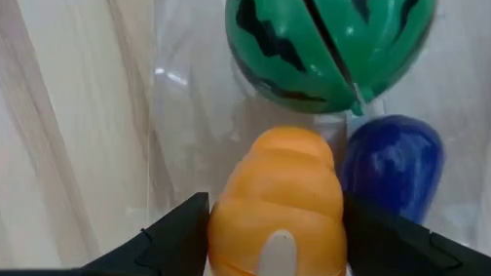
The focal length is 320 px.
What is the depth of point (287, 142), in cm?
9.6
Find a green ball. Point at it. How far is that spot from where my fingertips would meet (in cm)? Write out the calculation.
Where the fingertips would meet: pixel (274, 204), depth ≈ 10.9 cm
Green ball: pixel (330, 32), depth ≈ 7.5 cm
Forward = object depth - fingertip depth = 7.5 - 10.9 = -3.4 cm
Right of the fingertips ≈ 1.0 cm
Down from the fingertips ≈ -4.7 cm
Distance = √(forward² + right² + down²) = √((-3.4)² + 1.0² + (-4.7)²) = 5.9 cm
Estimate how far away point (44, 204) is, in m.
0.155
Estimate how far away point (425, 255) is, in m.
0.062
